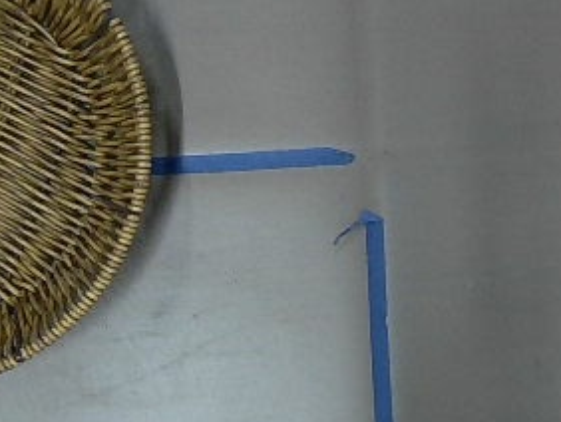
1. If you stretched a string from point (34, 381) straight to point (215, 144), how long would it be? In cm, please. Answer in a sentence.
Point (34, 381) and point (215, 144) sit about 16.3 cm from each other.
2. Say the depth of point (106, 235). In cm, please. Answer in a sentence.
The range from the camera to point (106, 235) is 49.0 cm.
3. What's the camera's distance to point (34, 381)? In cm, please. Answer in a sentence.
Point (34, 381) sits 51.4 cm from the camera.
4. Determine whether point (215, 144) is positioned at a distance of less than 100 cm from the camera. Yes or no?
yes
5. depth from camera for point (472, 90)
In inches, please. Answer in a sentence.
The distance between the lens and point (472, 90) is 19.8 in.
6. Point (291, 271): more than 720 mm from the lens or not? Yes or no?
no
